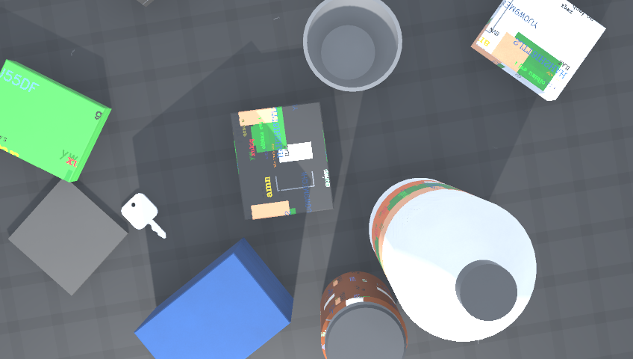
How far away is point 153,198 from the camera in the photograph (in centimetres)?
78.3

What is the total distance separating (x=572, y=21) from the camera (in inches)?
29.46

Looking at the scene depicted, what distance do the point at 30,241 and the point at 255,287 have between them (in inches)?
8.67

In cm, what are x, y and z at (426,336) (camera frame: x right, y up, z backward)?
(9.6, -13.6, -79.0)

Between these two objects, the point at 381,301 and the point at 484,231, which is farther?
the point at 381,301

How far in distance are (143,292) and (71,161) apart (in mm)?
129

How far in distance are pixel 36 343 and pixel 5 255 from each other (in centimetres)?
8.1

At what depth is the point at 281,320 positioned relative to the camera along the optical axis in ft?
2.259

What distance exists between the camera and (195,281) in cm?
69.8

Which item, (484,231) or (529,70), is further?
(529,70)

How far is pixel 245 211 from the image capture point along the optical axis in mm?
754

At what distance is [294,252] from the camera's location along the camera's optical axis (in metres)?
0.786

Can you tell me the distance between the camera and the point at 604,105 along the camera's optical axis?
0.779 m

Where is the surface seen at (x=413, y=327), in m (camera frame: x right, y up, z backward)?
(0.084, -0.128, -0.789)

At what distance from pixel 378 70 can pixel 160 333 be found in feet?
0.868

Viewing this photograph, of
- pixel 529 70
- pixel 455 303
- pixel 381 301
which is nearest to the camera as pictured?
pixel 455 303

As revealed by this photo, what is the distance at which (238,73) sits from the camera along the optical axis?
30.60 inches
